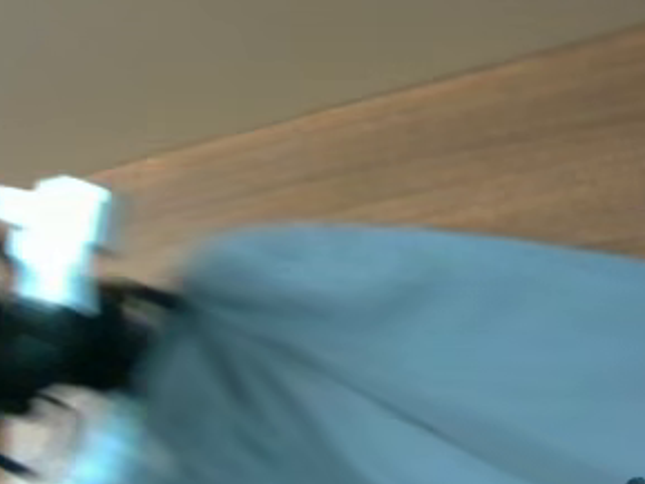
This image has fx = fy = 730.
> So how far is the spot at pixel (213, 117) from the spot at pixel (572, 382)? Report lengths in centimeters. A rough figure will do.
My estimate is 42 cm.
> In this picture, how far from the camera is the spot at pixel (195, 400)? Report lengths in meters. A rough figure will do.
It's roughly 0.52 m from the lens.
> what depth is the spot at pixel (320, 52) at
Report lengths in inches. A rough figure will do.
The spot at pixel (320, 52) sits about 26 in away.
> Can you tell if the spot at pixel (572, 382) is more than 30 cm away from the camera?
Yes
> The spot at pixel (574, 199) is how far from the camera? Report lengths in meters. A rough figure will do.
It's about 0.55 m away.
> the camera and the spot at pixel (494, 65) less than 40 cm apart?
No
